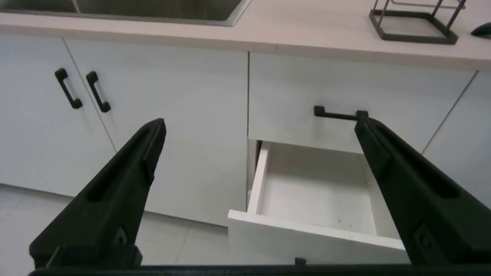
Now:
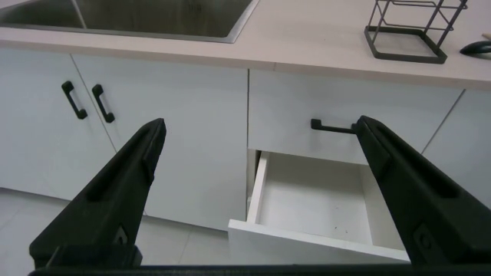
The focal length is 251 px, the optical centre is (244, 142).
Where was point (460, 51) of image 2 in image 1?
[471, 33]
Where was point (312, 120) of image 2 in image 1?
[315, 107]
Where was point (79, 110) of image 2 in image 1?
[73, 99]
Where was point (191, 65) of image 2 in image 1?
[189, 49]
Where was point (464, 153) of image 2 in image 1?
[474, 141]
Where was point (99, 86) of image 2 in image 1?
[93, 73]
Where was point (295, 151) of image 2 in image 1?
[298, 140]
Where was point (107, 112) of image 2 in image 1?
[103, 101]
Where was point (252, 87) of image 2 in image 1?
[253, 72]
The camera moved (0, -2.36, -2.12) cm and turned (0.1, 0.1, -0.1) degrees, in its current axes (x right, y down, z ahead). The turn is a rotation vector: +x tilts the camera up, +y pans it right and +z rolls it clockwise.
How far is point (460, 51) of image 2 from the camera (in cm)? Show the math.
Same point in image 1: (471, 33)
Lens distortion: small
Without the rotation = (471, 33) rotated by (-0.1, -0.1, 0.1) degrees = (470, 34)
Disparity in y = 34 - 51 = -17 px
Pixels from centre = 34 - 142 = -108 px
Depth = (focal length × move down - pixels from centre × move ahead) / disparity = (251 × (-2.36) - (-108) × (-2.12)) / (-17) = (-592.36 - 228.96) / (-17) = -821.32 / (-17) = 48.3 cm
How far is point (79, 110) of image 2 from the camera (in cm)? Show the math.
Same point in image 1: (73, 99)
Lens distortion: small
Without the rotation = (73, 99) rotated by (-0.1, -0.1, 0.1) degrees = (72, 99)
Disparity in y = 99 - 110 = -11 px
Pixels from centre = 99 - 142 = -43 px
Depth = (focal length × move down - pixels from centre × move ahead) / disparity = (251 × (-2.36) - (-43) × (-2.12)) / (-11) = (-592.36 - 91.16) / (-11) = -683.52 / (-11) = 62.1 cm
